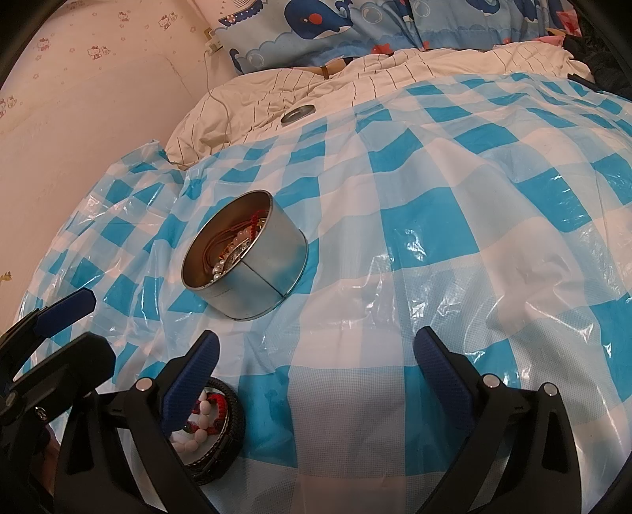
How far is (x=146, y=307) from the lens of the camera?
9.72 inches

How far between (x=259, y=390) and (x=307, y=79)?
0.98 m

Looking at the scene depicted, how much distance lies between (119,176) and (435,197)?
2.048 ft

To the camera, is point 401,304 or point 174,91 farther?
point 174,91

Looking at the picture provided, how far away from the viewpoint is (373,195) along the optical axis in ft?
0.60

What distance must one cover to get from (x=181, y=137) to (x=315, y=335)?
0.78 m

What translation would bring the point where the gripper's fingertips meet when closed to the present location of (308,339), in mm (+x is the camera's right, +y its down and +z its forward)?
(-6, 4, 2)

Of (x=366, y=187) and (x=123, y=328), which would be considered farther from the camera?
(x=123, y=328)

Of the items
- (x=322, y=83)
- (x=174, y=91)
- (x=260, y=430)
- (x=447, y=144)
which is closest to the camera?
(x=260, y=430)

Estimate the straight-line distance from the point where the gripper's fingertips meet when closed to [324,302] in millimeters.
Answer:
20

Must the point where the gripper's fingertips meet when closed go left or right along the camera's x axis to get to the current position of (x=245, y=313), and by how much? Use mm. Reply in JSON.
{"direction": "left", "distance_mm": 55}

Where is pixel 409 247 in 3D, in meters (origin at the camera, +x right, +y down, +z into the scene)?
(0.055, -0.011, 0.139)

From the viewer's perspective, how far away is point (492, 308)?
0.10 metres

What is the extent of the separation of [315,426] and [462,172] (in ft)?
0.60

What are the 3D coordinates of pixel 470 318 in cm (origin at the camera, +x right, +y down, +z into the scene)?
(7.4, 2.6, 9.9)

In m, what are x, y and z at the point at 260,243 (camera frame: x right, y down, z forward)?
(-0.037, -0.014, 0.152)

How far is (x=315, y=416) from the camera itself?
0.10 m

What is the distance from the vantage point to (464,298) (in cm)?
10.7

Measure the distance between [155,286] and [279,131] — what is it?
0.44 metres

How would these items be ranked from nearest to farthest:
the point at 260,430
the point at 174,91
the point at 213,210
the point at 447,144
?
the point at 260,430, the point at 447,144, the point at 213,210, the point at 174,91

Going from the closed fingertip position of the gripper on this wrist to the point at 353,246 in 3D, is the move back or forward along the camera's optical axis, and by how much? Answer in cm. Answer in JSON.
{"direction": "forward", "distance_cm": 3.0}

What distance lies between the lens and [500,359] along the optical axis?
7.8cm

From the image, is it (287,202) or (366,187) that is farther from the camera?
(287,202)

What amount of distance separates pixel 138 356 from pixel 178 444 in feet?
0.43

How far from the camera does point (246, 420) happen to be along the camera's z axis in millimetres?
119

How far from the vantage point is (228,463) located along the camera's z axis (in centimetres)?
9.4

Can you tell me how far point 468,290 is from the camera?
10.8 cm
